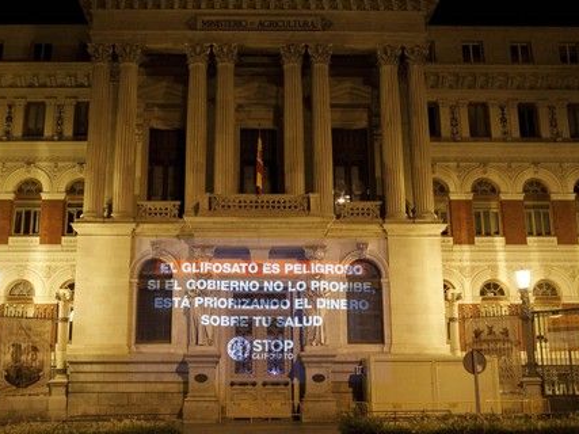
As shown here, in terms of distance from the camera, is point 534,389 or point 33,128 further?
point 33,128

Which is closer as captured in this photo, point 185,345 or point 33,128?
point 185,345

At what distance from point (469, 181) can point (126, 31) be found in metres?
18.2

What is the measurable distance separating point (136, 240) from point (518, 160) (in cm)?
1972

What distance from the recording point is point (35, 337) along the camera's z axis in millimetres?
26569

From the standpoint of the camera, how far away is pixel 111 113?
33.4 m

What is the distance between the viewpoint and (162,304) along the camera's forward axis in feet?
104

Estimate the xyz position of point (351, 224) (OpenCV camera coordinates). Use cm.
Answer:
(266, 32, 3249)

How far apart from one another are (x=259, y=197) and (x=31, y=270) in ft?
41.3

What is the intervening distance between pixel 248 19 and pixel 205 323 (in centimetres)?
1380

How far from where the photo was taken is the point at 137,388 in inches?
1184

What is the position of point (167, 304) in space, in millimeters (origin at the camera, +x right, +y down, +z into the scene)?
(-5131, 3676, 31664)

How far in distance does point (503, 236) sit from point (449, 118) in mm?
6588

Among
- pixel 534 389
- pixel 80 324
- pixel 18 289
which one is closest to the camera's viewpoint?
pixel 534 389

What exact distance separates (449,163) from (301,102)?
9.26 metres

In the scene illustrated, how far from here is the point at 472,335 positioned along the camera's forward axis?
1294 inches

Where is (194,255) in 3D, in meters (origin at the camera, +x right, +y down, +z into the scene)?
(-3.94, 1.60, 31.28)

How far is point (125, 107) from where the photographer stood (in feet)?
108

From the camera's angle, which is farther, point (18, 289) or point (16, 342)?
point (18, 289)

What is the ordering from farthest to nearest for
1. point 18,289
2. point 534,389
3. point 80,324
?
point 18,289 > point 80,324 > point 534,389

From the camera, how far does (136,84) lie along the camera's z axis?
33.5 metres

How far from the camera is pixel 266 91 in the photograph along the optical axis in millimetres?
36577

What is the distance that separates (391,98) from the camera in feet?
112
